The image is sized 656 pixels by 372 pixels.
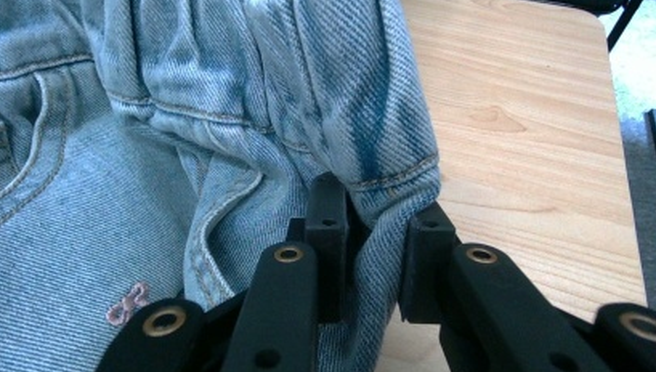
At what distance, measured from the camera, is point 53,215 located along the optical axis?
0.543 ft

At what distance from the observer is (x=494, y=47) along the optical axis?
0.294 metres

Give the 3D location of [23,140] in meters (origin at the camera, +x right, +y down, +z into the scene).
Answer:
(-0.165, -0.025, 0.188)

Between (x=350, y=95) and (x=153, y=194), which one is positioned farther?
(x=153, y=194)

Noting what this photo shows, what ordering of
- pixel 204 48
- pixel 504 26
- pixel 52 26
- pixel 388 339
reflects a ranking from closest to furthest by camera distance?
1. pixel 204 48
2. pixel 388 339
3. pixel 52 26
4. pixel 504 26

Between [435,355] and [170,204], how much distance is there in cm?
14.8

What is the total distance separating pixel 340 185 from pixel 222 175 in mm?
83

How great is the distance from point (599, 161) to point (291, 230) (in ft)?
0.746

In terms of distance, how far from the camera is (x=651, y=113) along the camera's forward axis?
111.3cm

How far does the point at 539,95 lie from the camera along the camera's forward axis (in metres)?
0.258

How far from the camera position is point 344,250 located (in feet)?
0.259

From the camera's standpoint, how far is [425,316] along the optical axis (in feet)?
0.273

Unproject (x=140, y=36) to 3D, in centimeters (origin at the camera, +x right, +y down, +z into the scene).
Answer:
(-7.9, -6.3, 14.5)

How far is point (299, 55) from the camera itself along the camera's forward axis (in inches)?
3.36

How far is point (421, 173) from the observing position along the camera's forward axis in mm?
85

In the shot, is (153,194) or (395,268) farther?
(153,194)

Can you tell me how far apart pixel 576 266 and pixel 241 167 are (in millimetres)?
178

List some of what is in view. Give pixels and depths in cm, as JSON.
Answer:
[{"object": "gathered denim waistband", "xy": [233, 76], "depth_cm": 13.4}]
